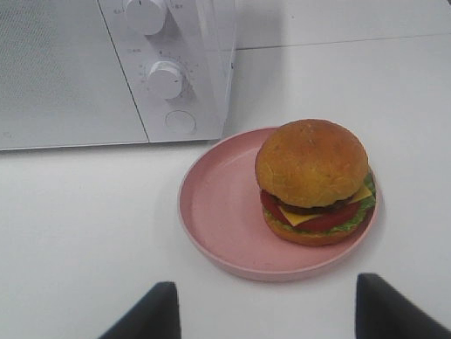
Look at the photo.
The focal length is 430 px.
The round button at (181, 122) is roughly 3.4cm across.
